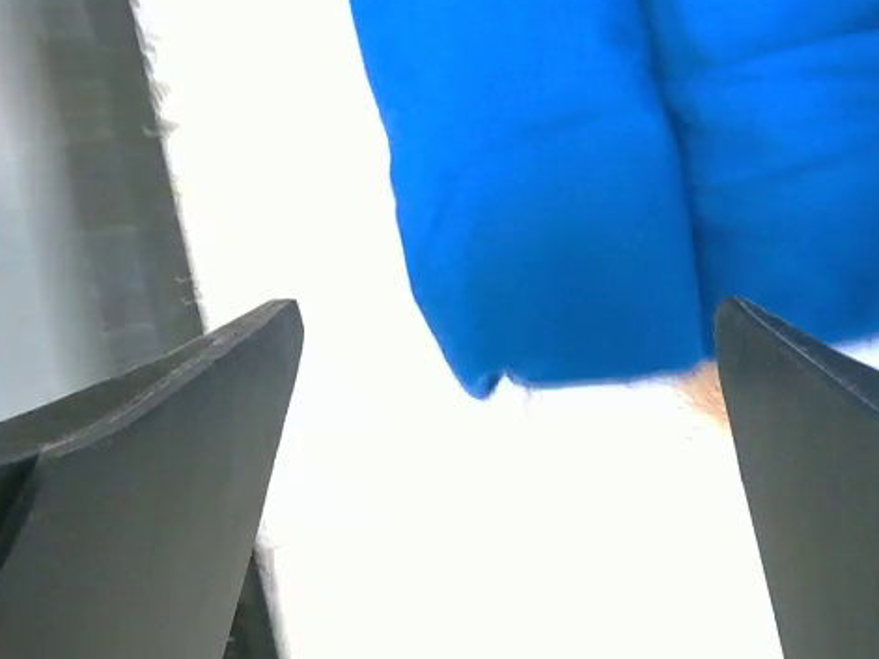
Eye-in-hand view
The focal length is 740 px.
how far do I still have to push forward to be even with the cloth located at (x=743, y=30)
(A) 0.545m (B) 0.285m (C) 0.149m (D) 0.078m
D
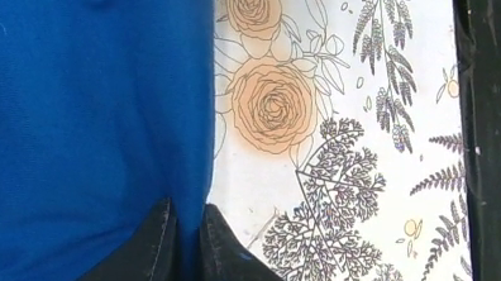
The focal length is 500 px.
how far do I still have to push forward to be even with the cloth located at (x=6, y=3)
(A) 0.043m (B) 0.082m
A
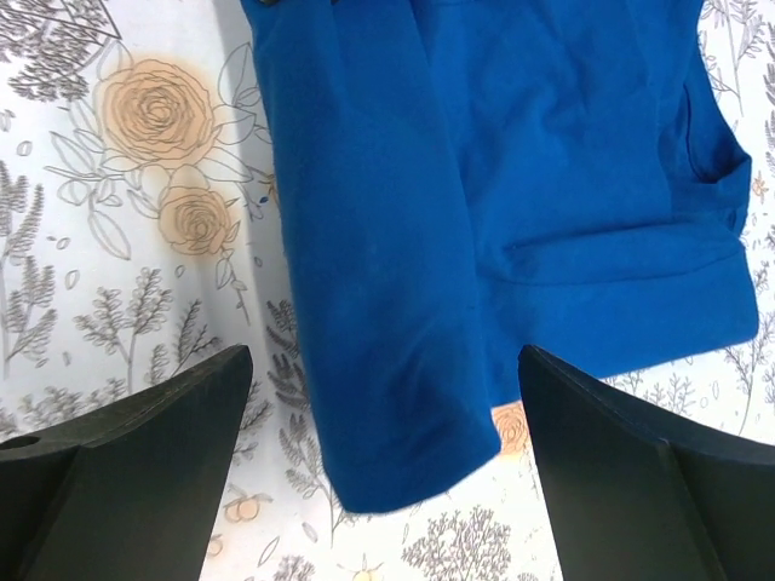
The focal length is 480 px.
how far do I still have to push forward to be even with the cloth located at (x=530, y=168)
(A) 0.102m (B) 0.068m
A
